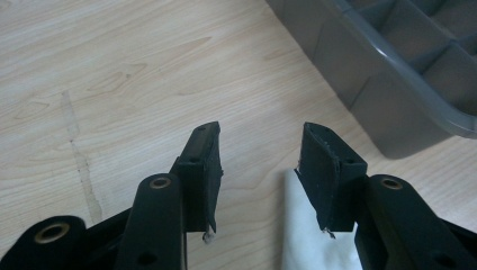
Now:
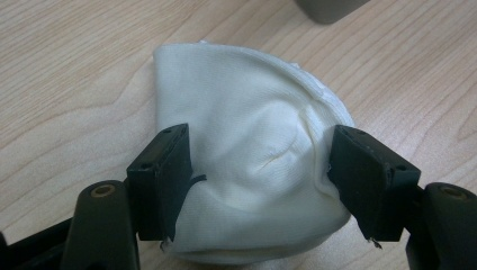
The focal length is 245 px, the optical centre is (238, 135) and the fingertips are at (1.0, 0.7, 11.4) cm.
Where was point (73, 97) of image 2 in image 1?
[231, 180]
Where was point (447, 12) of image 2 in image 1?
out of view
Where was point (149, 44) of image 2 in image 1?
[278, 155]
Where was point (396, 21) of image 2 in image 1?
[443, 164]
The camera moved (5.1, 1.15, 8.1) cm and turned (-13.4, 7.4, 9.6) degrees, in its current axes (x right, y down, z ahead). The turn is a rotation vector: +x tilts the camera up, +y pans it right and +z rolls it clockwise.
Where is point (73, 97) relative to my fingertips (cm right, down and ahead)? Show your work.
Match in image 1: (231, 180)
Lens distortion: small
With the camera's turn undone = (231, 180) rotated by (13.4, -7.4, -9.6) degrees = (202, 126)
Shift in x = 202 − 73 = 129 px
Pixels from centre = 202 − 238 = -36 px
Depth = (focal length × move right − pixels from centre × move ahead) / shift = (245 × 5.1 − (-36) × 8.1) / 129 = (1249.5 − (-291.6)) / 129 = 1541.1 / 129 = 11.9 cm
Right of the camera = (x − centre x) × depth / focal length = (73 − 238) × 11.9 / 245 = -8.0 cm
Down from the camera = (y − centre y) × depth / focal length = (97 − 135) × 11.9 / 245 = -1.8 cm
From the fingertips = (right, down, depth) − fingertips = (-8.0, -1.8, 11.9) − (1.0, 0.7, 11.4) = (-9.0, -2.5, 0.5) cm
Would the fingertips close on that exact spot? no
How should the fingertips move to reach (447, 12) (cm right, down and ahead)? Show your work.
Match in image 1: out of view, so can't triangulate
Estimated depth ≈ 13.5 cm
Right of the camera = (x − centre x) × depth / focal length = (447 − 238) × 13.5 / 245 = 11.5 cm
Down from the camera = (y − centre y) × depth / focal length = (12 − 135) × 13.5 / 245 = -6.8 cm
From the fingertips = (right, down, depth) − fingertips = (11.5, -6.8, 13.5) − (1.0, 0.7, 11.4) = (10.5, -7.5, 2.1) cm
Would the fingertips close on that exact spot? no
